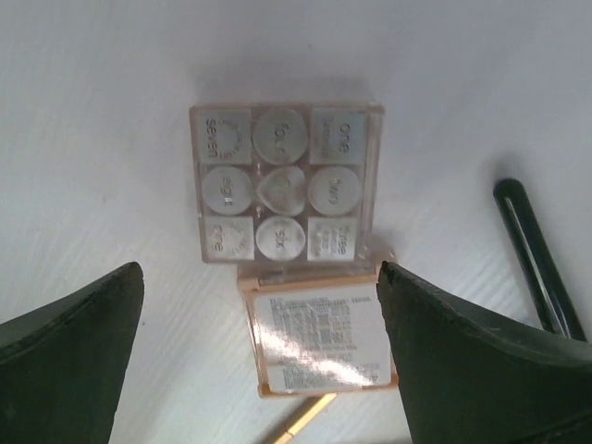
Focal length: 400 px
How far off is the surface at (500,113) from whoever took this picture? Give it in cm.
15 centimetres
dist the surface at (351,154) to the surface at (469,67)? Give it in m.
0.05 metres
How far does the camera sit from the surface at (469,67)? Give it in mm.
148 millimetres
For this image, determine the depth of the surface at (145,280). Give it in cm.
18 centimetres
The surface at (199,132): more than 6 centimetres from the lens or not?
yes
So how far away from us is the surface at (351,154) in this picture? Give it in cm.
15 centimetres
